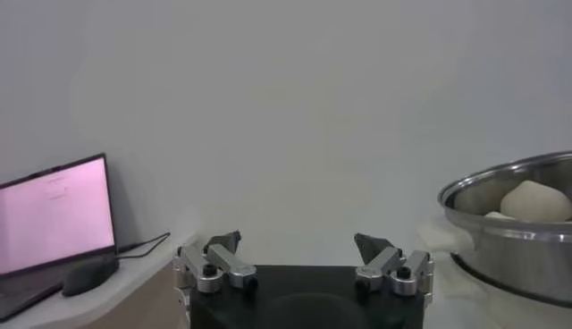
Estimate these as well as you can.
**How far from the camera would you say the spot at (380,223) is?**
26.1 inches

**What's the z-distance of the spot at (268,196) from the camera?**
27.2 inches

**What distance separates the spot at (461,266) from the camera?**
13.2 inches

**Looking at this photo, is the spot at (119,73) or the spot at (508,267) farther from where the picture was taken?**
the spot at (119,73)

